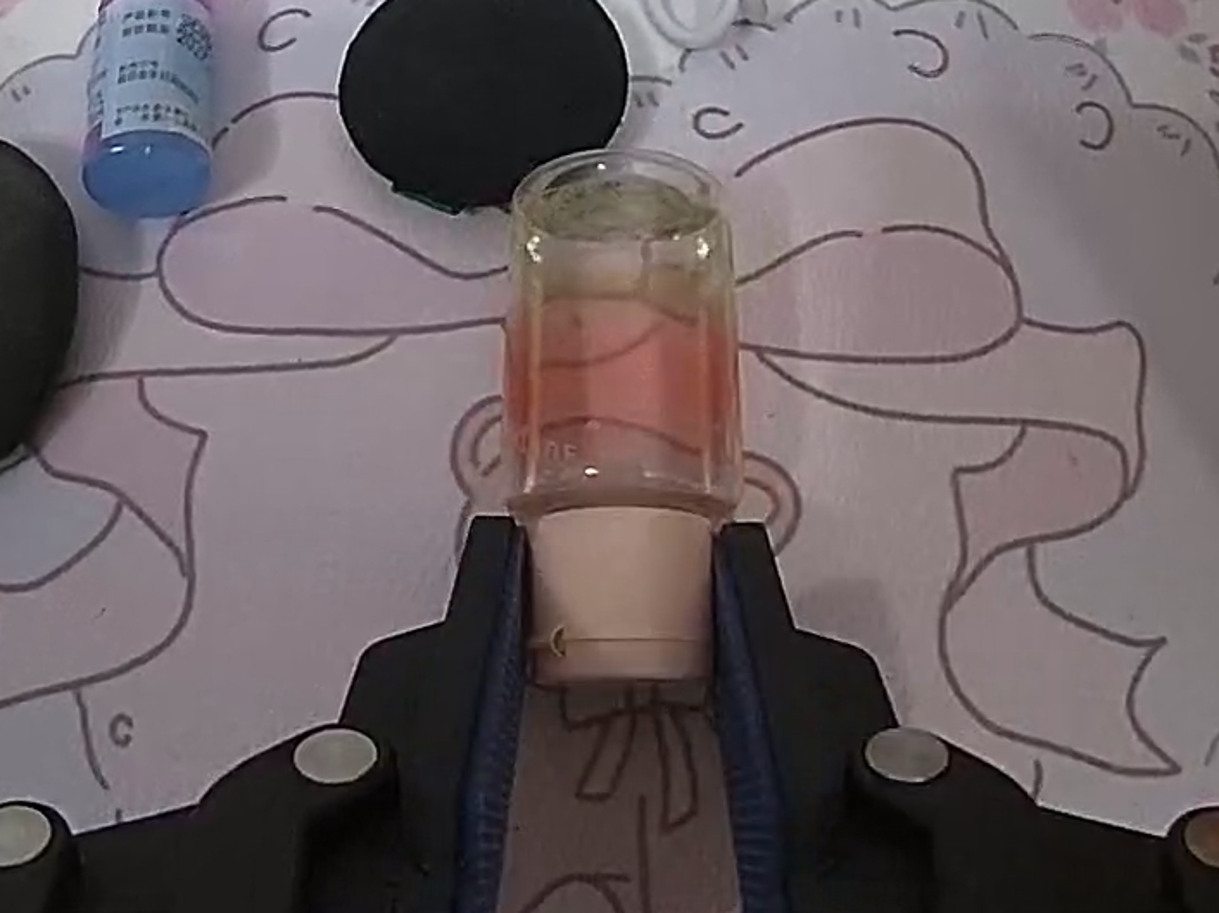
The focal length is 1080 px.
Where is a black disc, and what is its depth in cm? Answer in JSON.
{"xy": [479, 76], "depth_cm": 13.9}
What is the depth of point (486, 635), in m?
0.092
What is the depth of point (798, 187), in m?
0.142
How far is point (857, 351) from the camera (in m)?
0.132
